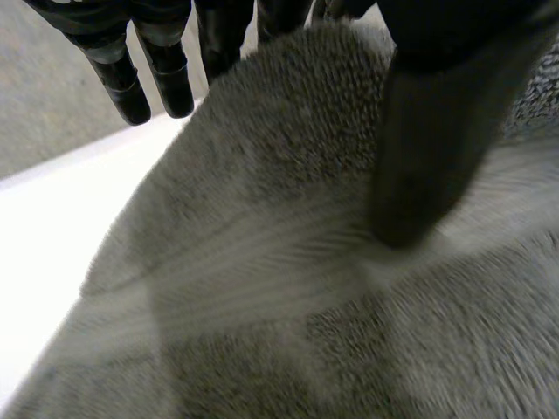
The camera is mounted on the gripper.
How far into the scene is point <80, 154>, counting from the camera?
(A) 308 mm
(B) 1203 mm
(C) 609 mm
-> C
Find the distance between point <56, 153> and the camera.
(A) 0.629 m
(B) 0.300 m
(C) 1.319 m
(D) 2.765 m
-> A
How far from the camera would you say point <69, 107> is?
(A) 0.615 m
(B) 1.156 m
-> A
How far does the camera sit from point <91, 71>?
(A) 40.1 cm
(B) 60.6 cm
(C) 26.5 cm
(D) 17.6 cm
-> B
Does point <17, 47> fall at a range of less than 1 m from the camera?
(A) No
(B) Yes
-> B
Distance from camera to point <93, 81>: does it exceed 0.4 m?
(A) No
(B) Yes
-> B
